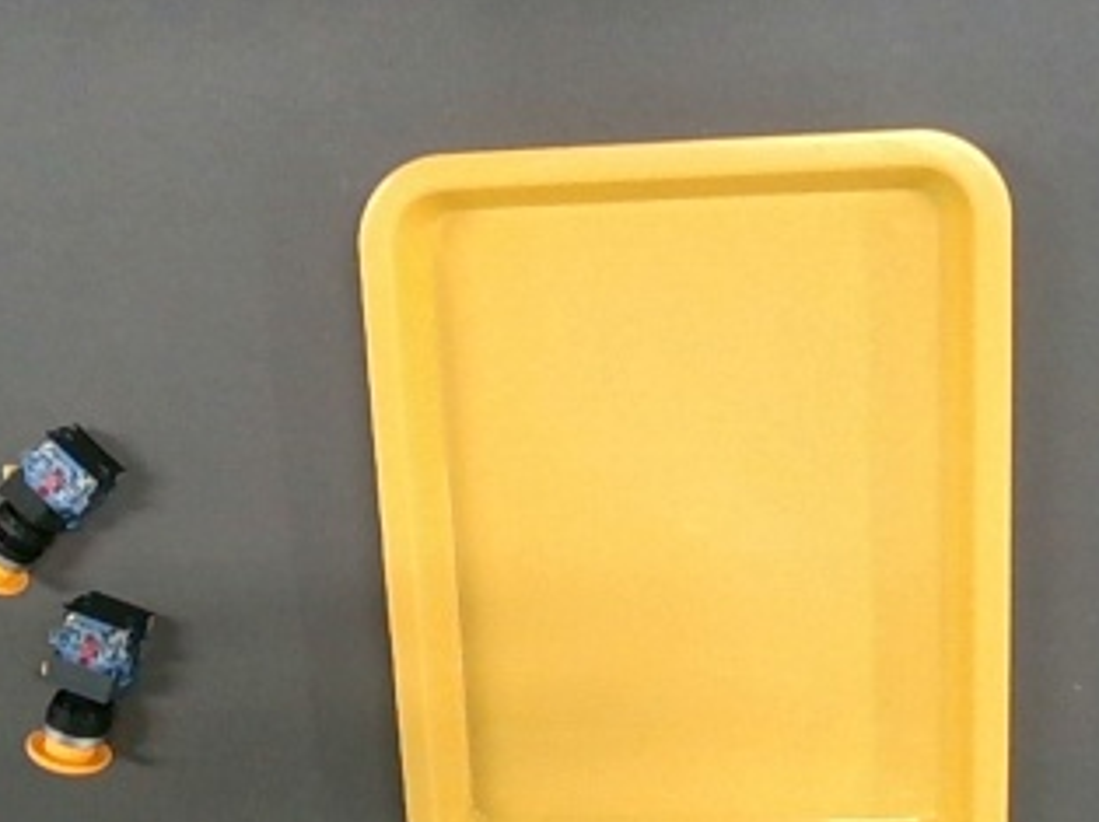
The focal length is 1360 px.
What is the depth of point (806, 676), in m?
0.610
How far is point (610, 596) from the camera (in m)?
0.612
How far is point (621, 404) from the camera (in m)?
0.594
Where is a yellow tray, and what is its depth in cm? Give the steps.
Pixel: (694, 379)
Opposite edges: (383, 515), (1006, 515)
Size in the image = 1006 - 383 = 623 px
Physical size ~ 26.1 cm
Distance = focal length * physical size / size in the image = 1360 * 26.1 / 623 = 57.0 cm
